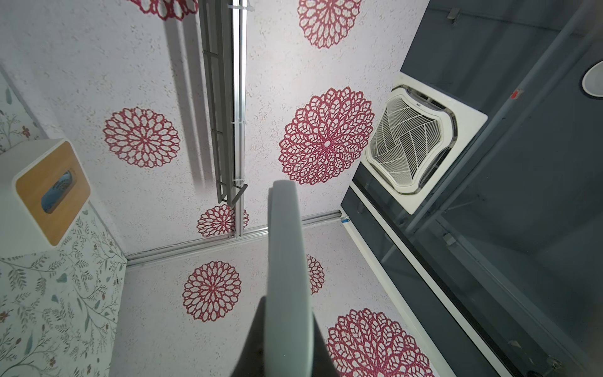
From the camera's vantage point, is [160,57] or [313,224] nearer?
[160,57]

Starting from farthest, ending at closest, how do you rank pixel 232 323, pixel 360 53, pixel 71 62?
pixel 232 323, pixel 360 53, pixel 71 62

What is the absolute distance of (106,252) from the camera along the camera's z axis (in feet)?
2.026

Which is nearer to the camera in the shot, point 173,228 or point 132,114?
point 132,114

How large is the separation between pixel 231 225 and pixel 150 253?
0.319m

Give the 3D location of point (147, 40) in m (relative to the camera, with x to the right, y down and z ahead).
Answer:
(-0.280, -0.285, 0.438)

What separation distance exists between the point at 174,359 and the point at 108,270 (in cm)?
31.6

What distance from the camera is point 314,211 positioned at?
105.6 centimetres

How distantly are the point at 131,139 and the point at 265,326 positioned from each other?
2.120 ft

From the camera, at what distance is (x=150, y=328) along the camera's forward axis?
0.680 meters

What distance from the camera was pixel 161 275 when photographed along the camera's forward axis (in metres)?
0.798

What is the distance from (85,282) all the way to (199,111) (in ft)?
1.569

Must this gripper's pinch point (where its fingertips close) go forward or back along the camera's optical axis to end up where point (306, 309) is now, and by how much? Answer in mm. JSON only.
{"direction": "back", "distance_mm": 30}

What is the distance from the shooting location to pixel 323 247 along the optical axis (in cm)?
97.8

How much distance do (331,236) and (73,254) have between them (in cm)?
90.1

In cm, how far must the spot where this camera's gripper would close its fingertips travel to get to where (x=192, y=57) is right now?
55.0

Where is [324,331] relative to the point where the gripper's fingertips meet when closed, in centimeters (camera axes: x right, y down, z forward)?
(14.4, 42.1, 64.3)

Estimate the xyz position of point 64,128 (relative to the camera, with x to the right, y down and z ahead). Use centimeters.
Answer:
(-50.0, -12.5, 48.3)

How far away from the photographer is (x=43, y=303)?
14.70 inches

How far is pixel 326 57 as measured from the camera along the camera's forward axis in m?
0.582

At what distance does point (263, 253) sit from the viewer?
917 mm

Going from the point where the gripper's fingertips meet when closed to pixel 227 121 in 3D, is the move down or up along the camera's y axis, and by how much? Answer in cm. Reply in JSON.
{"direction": "up", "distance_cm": 20.1}

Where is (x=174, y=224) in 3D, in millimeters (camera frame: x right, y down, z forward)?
(-406, 130, 790)

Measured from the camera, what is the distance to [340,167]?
90.1 cm

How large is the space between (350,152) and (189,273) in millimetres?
774

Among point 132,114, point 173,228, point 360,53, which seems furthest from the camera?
point 173,228

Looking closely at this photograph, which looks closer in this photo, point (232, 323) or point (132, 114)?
point (132, 114)
